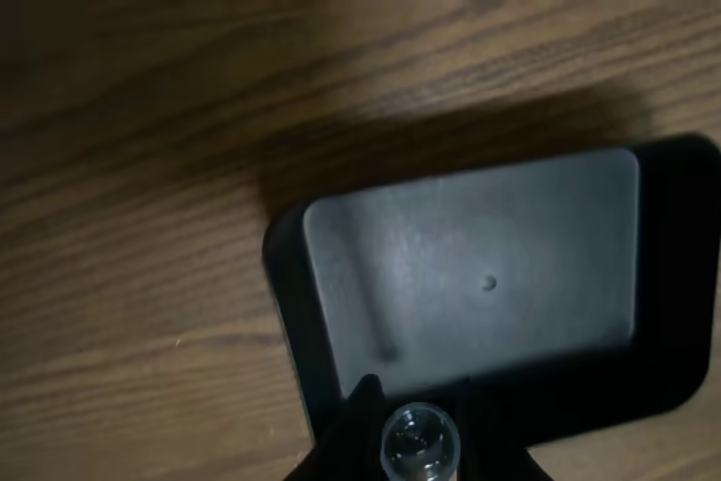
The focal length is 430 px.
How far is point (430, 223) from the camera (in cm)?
19.9
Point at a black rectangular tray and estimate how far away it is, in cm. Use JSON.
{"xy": [512, 278], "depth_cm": 21.5}
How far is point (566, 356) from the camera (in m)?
0.233
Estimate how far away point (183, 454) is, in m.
0.213
